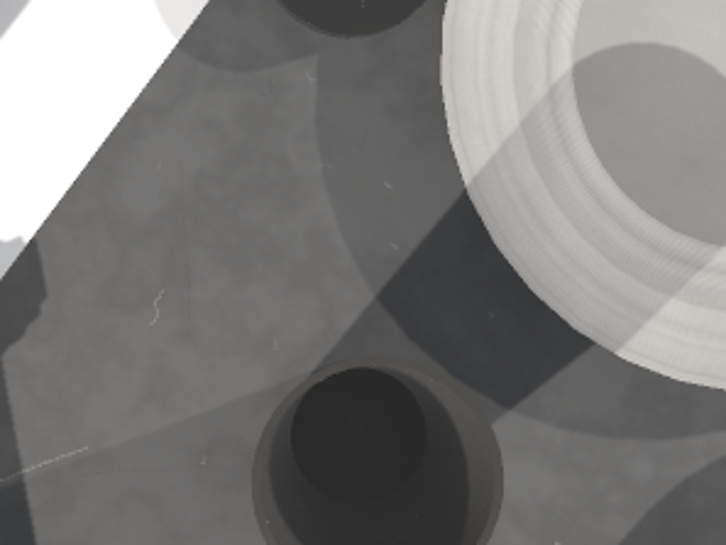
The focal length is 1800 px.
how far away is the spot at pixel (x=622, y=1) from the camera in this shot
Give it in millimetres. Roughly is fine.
680
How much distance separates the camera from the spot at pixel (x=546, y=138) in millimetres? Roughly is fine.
676
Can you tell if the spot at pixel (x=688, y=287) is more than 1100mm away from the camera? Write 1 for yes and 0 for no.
0
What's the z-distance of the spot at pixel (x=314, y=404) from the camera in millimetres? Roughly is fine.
682
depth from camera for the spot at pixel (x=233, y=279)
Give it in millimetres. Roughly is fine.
681
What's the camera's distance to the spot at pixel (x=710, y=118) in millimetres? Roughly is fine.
685
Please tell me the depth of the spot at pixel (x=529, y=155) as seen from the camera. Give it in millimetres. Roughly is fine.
673
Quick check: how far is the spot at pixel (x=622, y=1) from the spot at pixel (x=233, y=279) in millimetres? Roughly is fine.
182
